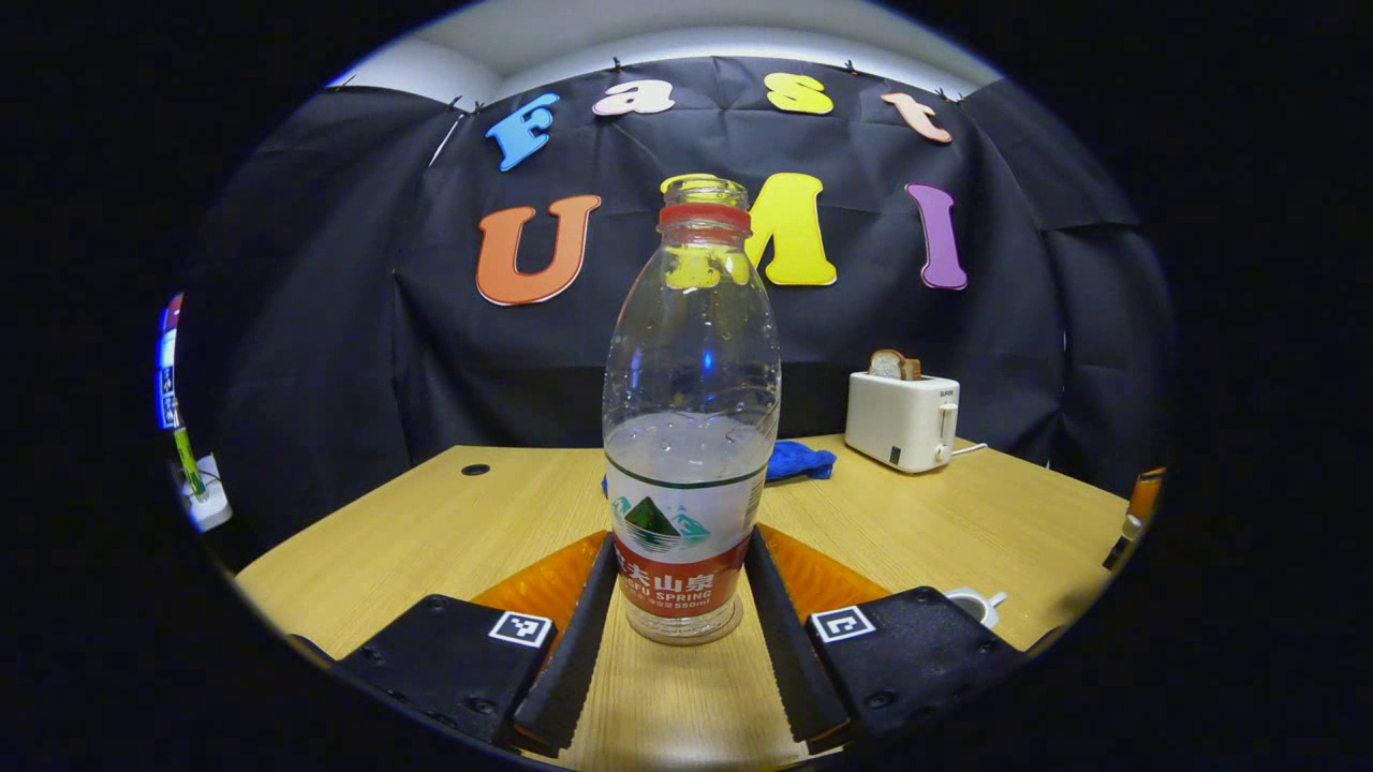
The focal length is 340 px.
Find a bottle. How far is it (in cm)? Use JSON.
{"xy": [692, 429], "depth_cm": 8.8}
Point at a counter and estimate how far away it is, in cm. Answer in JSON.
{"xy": [451, 525], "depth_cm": 30.0}
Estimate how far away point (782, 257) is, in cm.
58.5
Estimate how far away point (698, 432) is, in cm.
8.8
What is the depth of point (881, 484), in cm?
39.8
